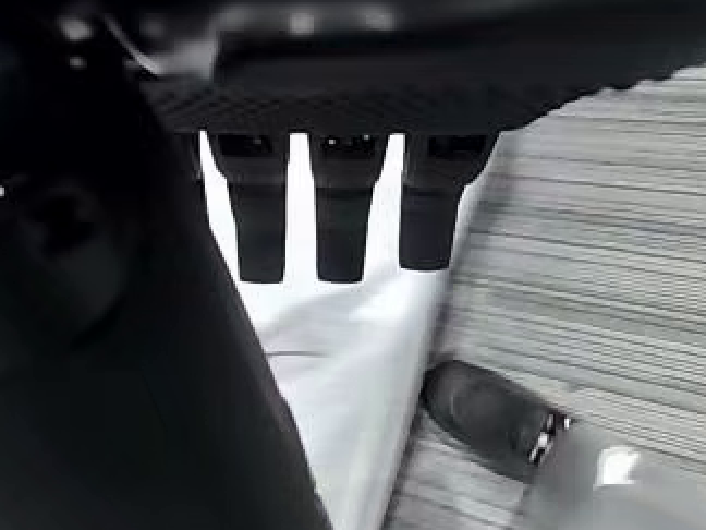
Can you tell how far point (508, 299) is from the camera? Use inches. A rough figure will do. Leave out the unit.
25
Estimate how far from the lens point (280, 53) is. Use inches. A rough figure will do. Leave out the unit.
2
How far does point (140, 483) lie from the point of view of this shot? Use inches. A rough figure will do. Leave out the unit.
2
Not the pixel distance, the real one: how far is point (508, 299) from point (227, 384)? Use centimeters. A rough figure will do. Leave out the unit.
59
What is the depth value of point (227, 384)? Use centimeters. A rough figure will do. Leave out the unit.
6
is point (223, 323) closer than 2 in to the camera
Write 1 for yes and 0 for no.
0
